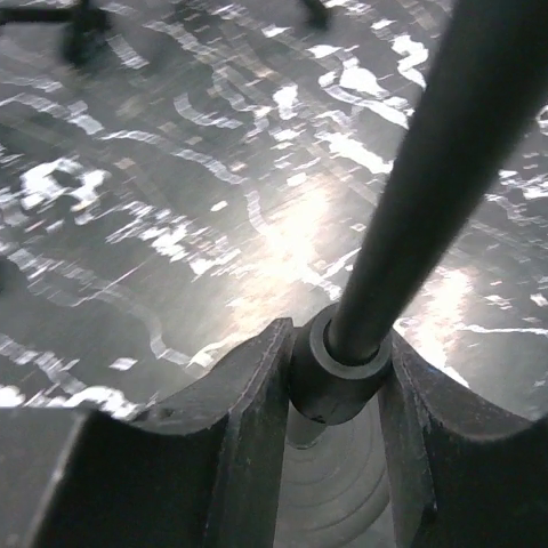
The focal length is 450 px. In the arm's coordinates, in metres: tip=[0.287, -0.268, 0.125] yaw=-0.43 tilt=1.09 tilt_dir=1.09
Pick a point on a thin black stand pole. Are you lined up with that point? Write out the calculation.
Thin black stand pole: pixel (506, 50)
Going straight down, the gripper lands at: (334, 332)
Offset right in the image ≈ 0.003 m
Offset up in the image ≈ 0.010 m
Image right, in the arm's axes = (cos(yaw), sin(yaw)) = (cos(-0.43), sin(-0.43)) = (0.909, -0.417)
Image up, in the arm's axes = (-sin(yaw), cos(yaw)) = (0.417, 0.909)
Move = offset right × image right + offset up × image up = 0.003 × (0.909, -0.417) + 0.010 × (0.417, 0.909) = (0.007, 0.008) m
Goal = tip + move = (0.287, -0.268) + (0.007, 0.008) = (0.294, -0.260) m
Length of the move = √(0.007² + 0.008²) = 0.011 m
Lined up (within 0.02 m)? 0.011 < 0.02, so yes
